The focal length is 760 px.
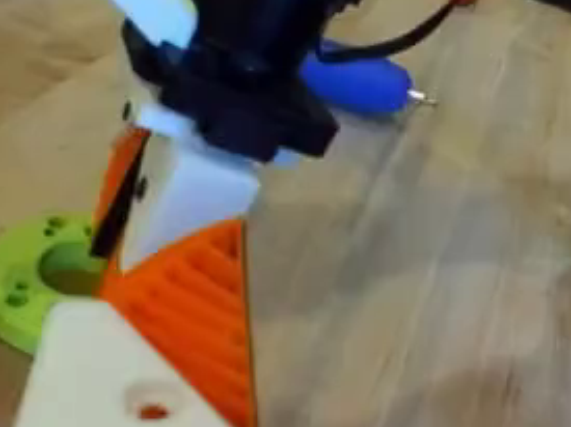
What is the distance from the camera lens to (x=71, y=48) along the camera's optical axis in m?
0.563

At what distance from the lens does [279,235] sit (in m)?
0.448

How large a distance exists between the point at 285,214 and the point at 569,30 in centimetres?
55.3

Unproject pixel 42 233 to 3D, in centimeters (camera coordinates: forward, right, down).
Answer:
(37.1, -12.1, 1.0)

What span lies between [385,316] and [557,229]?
179mm

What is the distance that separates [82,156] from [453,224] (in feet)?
0.797

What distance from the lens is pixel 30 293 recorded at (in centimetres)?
33.8

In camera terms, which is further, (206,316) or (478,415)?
(478,415)

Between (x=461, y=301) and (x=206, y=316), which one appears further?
(x=461, y=301)

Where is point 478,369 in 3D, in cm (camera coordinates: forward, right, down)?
(40.0, 10.1, 8.2)

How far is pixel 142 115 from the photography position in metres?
0.257

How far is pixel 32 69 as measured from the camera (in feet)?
1.726

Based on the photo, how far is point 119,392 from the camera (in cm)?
13.1

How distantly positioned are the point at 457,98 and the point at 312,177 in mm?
211

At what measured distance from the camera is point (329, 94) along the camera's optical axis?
571 millimetres

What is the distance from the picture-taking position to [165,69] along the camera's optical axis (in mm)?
245

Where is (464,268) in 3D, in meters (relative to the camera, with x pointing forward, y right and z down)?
(0.467, 0.109, 0.034)

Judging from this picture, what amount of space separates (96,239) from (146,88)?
0.293 ft

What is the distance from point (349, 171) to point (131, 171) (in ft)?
0.777

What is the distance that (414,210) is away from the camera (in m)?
0.504

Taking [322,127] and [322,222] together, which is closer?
[322,127]

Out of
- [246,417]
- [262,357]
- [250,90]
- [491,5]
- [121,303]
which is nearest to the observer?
[246,417]

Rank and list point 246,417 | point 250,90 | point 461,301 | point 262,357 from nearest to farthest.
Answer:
point 246,417 → point 250,90 → point 262,357 → point 461,301
